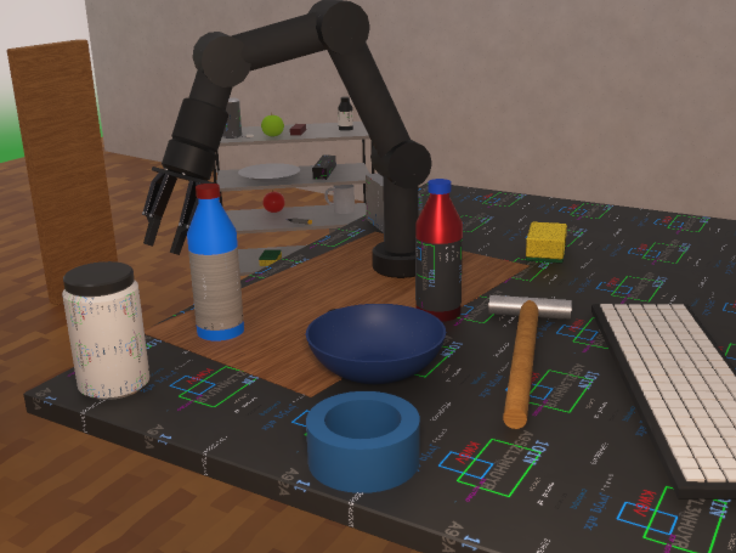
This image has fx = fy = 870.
> Let me know the depth of the bottle @ (214, 269). Answer in millimetres.
1105 mm
> I need to know: is the hammer @ (525, 346) over 2000 mm from the camera?
No
> Need depth of the point at (668, 455) from the camera. Answer in millimetres.
844 mm
> What's the distance from my viewpoint to the bowl @ (375, 342), in millimetres?
1101 mm
> What's the depth of the jar @ (106, 329) in this frame, in millimetres?
963 mm
> Which sits closer to the camera, the point at (379, 204) or the point at (369, 68), in this frame?
The point at (369, 68)
> Determine the distance from the bowl @ (375, 342) to the point at (199, 111). Answer in millimetres.
410 mm
> Estimate the camera's range to the point at (333, 405). Answer in millimetres.
880 mm
